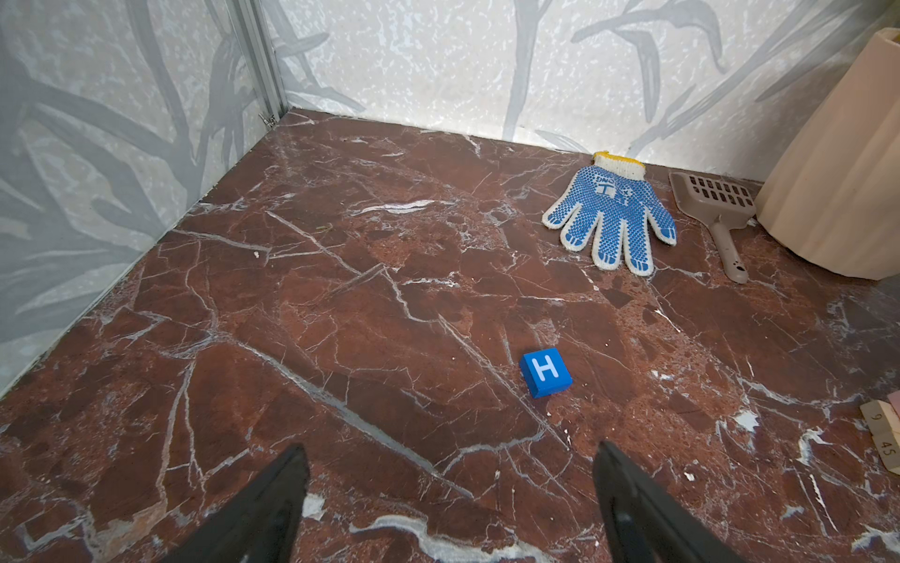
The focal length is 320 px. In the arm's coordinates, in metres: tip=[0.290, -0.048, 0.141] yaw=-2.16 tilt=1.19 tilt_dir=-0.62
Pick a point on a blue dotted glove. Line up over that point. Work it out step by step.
Blue dotted glove: pixel (611, 200)
Going straight down, the gripper lands at: (426, 523)
Offset right in the picture ≈ 0.228 m
Offset up in the picture ≈ 0.318 m
Picture right, in the arm's axes = (cos(yaw), sin(yaw)) = (cos(-2.16), sin(-2.16)) = (-0.556, -0.831)
Picture up, in the arm's axes = (-sin(yaw), cos(yaw)) = (0.831, -0.556)
Move = offset right · picture right + offset up · picture up = 0.228 · (-0.556, -0.831) + 0.318 · (0.831, -0.556) = (0.137, -0.366) m
Target = tip + move = (0.290, -0.048) + (0.137, -0.366) = (0.427, -0.414) m
Length of the move = √(0.137² + (-0.366)²) = 0.391 m
Lined up already (within 0.02 m)? 0.391 ≥ 0.02, so no
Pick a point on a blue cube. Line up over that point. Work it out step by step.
Blue cube: pixel (545, 372)
Going straight down, the gripper lands at: (426, 523)
Offset right in the picture ≈ 0.089 m
Offset up in the picture ≈ 0.088 m
Picture right, in the arm's axes = (cos(yaw), sin(yaw)) = (cos(-2.16), sin(-2.16)) = (-0.556, -0.831)
Picture up, in the arm's axes = (-sin(yaw), cos(yaw)) = (0.831, -0.556)
Move = offset right · picture right + offset up · picture up = 0.089 · (-0.556, -0.831) + 0.088 · (0.831, -0.556) = (0.024, -0.123) m
Target = tip + move = (0.290, -0.048) + (0.024, -0.123) = (0.314, -0.171) m
Length of the move = √(0.024² + (-0.123)²) = 0.125 m
Lined up already (within 0.02 m)? 0.125 ≥ 0.02, so no
